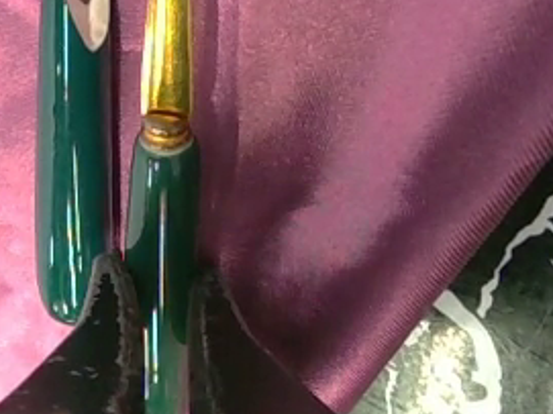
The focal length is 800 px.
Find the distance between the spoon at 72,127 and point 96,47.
~0.016 meters
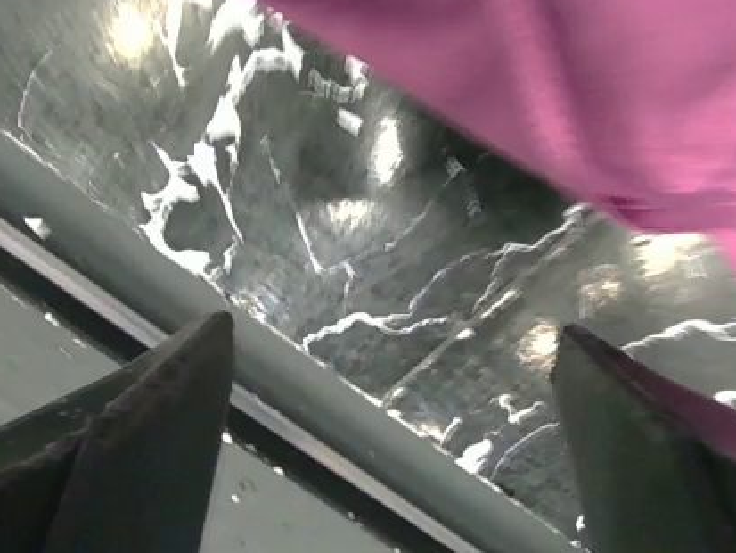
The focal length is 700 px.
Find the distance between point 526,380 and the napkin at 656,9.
~0.101 meters
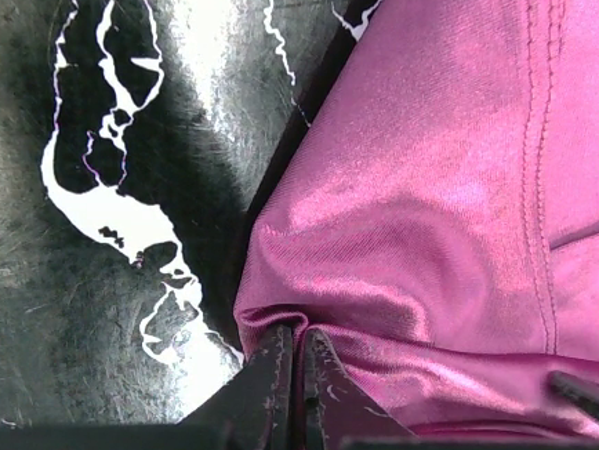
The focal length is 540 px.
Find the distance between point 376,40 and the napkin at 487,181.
~0.053 meters
